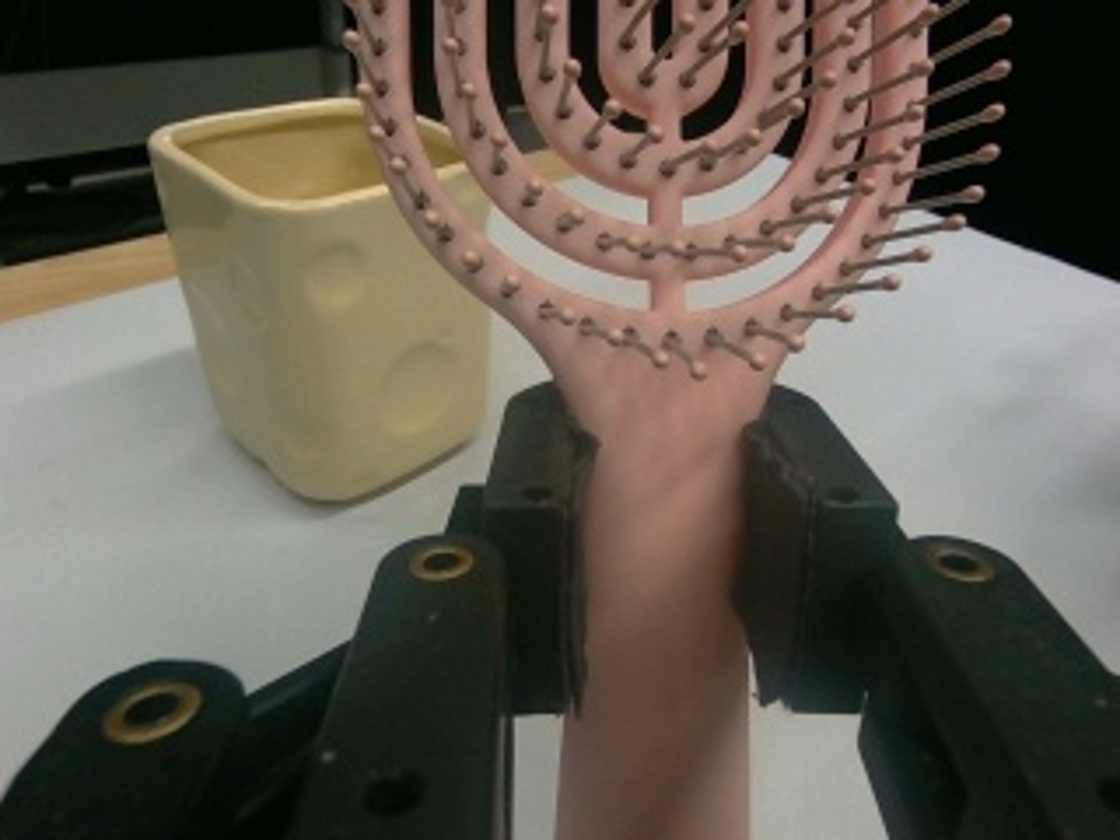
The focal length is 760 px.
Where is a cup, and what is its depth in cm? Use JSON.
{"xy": [316, 299], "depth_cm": 20.7}
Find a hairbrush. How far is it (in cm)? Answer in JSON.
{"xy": [663, 334], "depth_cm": 8.5}
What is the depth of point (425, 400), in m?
0.256
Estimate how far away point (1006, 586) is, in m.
0.066
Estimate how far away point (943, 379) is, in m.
0.361
